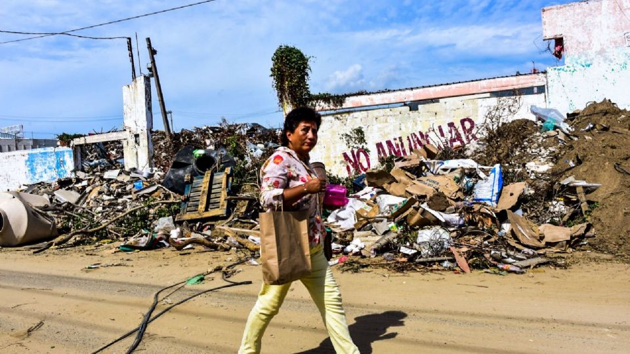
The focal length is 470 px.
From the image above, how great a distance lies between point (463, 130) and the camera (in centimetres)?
1192

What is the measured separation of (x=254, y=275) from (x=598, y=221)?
5.24 metres

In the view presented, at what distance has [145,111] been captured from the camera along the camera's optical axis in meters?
14.9

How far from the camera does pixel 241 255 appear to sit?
783 centimetres

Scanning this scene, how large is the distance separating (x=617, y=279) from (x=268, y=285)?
178 inches

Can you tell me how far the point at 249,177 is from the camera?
11500 mm

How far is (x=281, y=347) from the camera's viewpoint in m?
3.88

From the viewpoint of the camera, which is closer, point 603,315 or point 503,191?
point 603,315

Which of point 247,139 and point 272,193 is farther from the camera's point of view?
point 247,139

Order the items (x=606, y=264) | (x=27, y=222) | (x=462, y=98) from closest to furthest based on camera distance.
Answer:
1. (x=606, y=264)
2. (x=27, y=222)
3. (x=462, y=98)

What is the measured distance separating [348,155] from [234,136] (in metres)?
3.54

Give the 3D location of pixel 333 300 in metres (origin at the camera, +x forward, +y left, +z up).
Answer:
(3.10, -0.12, -0.81)

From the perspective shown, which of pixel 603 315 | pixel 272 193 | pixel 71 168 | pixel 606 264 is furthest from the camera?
pixel 71 168

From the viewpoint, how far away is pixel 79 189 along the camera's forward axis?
13.8 meters

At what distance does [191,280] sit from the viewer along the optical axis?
6.25m

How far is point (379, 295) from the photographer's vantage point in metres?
5.26

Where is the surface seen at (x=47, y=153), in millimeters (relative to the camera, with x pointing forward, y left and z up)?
(16703, 9424, 844)

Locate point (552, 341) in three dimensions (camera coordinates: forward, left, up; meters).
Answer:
(3.72, -1.87, -1.29)

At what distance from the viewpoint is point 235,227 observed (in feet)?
31.1

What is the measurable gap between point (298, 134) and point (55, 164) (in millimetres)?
16023

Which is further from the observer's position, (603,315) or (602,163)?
(602,163)

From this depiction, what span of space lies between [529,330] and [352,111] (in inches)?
383

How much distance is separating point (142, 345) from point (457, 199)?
212 inches
